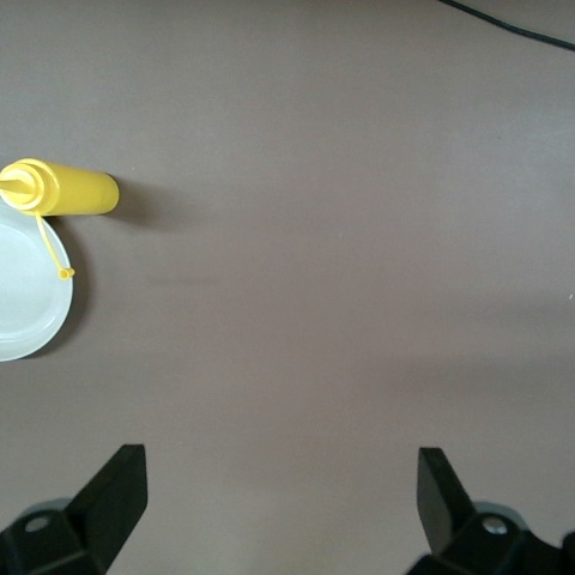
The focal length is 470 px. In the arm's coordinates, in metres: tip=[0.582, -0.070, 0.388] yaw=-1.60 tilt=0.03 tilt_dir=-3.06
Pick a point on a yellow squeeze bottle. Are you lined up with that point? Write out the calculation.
Yellow squeeze bottle: at (41, 188)
Going straight down, the gripper lands at: (303, 290)
Error right in the picture: about -0.211 m
Error up in the picture: about 0.112 m
Picture right, in the arm's axes = (cos(yaw), sin(yaw)) = (cos(-1.60), sin(-1.60)) = (-0.029, -1.000)
Picture up, in the arm's axes = (-sin(yaw), cos(yaw)) = (1.000, -0.029)
Move = error right * picture right + error up * picture up = -0.211 * (-0.029, -1.000) + 0.112 * (1.000, -0.029) = (0.118, 0.208) m
Goal = tip + move = (0.582, -0.070) + (0.118, 0.208) = (0.700, 0.138) m
Distance to move = sqrt(0.118^2 + 0.208^2) = 0.239 m
Lined up (within 0.02 m)? 0.239 >= 0.02, so no
